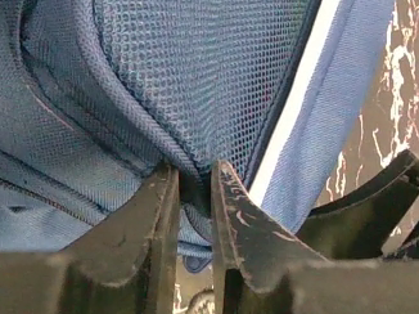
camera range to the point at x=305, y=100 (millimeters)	183
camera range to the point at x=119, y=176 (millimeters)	148
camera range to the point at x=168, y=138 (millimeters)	131
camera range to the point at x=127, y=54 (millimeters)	118
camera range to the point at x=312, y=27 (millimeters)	187
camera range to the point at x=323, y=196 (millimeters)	481
